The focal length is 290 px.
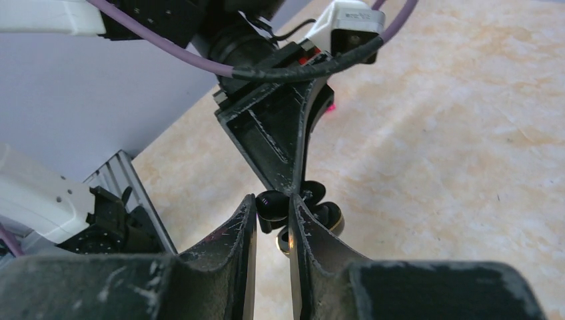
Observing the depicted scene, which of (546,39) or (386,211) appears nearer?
(386,211)

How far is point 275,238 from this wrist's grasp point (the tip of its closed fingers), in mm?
284

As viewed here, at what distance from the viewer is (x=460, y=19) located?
0.505 m

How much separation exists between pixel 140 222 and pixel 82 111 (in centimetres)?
28.2

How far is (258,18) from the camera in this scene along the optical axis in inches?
10.31

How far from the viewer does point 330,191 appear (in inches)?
16.68

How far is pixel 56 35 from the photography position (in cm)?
51.3

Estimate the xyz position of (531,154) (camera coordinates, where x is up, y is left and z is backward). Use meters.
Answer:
(0.009, -0.303, -0.347)

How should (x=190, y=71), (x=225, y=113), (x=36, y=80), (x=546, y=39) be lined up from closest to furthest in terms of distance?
(x=225, y=113) < (x=546, y=39) < (x=36, y=80) < (x=190, y=71)

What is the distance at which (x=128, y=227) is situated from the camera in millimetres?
440

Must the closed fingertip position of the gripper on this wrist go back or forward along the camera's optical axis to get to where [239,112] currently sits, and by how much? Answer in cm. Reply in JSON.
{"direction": "forward", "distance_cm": 6.3}

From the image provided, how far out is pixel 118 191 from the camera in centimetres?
60.9

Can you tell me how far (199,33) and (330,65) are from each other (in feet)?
0.425

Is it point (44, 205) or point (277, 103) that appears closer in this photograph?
point (277, 103)

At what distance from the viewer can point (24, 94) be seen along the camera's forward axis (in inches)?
20.85

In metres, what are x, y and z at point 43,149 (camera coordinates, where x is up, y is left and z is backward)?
(0.026, 0.498, -0.593)

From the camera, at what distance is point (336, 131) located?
1.567ft

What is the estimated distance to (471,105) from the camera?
41.1 centimetres

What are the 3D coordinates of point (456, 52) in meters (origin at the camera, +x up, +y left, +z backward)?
(0.181, -0.287, -0.471)

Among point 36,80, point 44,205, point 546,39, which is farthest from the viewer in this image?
point 36,80

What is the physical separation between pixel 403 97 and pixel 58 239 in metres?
0.528

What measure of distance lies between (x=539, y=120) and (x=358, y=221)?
0.264 metres

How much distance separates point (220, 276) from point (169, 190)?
0.559m

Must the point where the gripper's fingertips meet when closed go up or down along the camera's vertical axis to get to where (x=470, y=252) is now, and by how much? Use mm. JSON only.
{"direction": "down", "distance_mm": 80}

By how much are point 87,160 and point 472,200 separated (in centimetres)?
75.1

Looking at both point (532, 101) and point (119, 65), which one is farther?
point (119, 65)

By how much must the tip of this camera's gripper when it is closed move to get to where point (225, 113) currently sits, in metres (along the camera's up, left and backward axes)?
(0.056, 0.038, -0.064)
